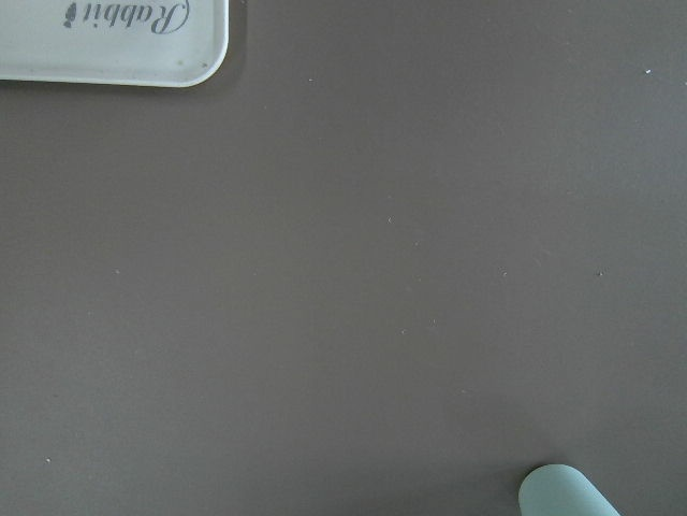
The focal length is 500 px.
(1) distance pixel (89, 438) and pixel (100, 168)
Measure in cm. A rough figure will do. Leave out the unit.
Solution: 22
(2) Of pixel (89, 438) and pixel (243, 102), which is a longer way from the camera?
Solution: pixel (89, 438)
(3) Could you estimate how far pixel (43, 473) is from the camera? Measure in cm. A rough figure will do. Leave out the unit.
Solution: 42
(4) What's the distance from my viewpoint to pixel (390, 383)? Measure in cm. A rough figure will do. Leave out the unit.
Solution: 39
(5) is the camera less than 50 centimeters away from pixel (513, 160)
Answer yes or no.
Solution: yes
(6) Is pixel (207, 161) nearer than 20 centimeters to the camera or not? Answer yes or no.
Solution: no
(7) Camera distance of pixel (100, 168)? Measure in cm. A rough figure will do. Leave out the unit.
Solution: 36
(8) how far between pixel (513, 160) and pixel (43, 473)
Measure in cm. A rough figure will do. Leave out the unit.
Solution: 46
